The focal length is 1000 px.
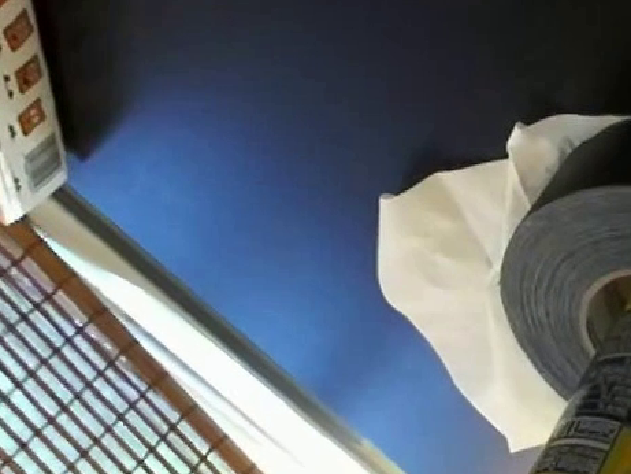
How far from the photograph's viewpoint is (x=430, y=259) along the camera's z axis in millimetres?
497

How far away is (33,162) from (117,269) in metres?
0.59

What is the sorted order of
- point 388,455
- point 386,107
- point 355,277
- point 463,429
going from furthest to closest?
point 388,455 > point 463,429 > point 355,277 > point 386,107

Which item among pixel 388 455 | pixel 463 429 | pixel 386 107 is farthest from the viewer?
pixel 388 455

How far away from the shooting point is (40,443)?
3.819 ft

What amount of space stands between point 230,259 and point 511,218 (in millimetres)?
232

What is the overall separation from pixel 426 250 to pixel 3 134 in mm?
226

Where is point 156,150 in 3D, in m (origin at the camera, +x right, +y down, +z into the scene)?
(-0.083, -0.046, 0.591)

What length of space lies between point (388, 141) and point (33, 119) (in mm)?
208

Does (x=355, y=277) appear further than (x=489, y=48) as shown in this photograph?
Yes

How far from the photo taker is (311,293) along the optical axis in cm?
60.3

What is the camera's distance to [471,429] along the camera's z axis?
1.987 feet

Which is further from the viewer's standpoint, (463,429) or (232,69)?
(463,429)

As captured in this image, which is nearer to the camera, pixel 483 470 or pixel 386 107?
pixel 386 107

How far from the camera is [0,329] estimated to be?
1.19 meters

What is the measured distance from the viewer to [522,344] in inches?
16.88

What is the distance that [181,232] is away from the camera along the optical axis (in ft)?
2.09

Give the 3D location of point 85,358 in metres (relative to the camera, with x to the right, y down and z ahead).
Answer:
(-0.253, 0.140, 1.216)

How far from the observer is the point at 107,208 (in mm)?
664

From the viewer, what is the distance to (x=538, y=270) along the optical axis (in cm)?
39.3

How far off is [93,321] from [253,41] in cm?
80.3

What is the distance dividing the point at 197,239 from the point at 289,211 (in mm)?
92

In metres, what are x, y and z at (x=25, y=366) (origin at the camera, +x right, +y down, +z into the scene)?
(-0.308, 0.145, 1.185)
